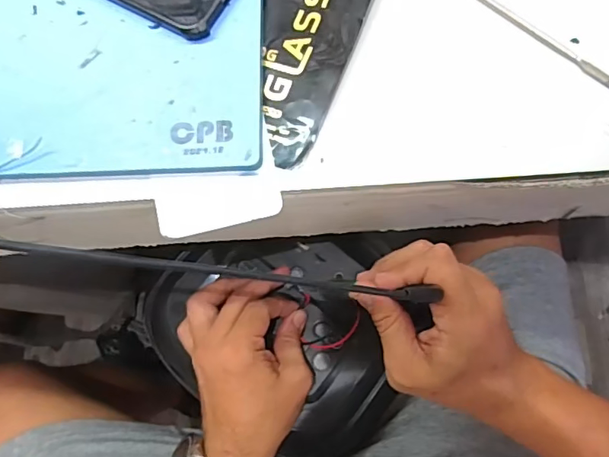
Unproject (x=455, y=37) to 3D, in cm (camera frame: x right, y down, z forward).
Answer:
(10.0, -12.4, 32.9)

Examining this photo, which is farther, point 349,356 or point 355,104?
point 349,356

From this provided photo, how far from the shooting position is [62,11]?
1.133 ft

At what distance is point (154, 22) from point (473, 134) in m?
0.211

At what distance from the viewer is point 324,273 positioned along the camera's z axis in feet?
1.532

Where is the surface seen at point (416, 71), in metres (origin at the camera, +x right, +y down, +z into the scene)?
(0.074, -0.101, 0.329)

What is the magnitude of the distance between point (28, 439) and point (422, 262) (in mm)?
424

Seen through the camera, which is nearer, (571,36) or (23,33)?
(571,36)

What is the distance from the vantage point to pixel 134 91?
326mm

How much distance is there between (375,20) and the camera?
334mm

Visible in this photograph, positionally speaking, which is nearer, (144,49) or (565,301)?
(144,49)

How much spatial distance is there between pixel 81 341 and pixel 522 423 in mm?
1000

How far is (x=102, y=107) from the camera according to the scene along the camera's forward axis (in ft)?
1.069

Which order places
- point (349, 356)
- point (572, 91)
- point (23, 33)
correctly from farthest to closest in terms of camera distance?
1. point (349, 356)
2. point (23, 33)
3. point (572, 91)

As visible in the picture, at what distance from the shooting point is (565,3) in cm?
31.6

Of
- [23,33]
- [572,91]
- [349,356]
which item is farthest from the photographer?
[349,356]

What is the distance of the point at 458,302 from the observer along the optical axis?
28.7cm

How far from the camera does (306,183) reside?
308 mm

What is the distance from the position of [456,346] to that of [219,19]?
24.8 cm

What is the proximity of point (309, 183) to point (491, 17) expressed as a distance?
0.163 metres

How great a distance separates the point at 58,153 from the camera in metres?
0.322

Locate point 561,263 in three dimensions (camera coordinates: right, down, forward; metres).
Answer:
(0.271, 0.037, 0.505)

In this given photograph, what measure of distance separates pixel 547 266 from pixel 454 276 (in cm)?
25.2
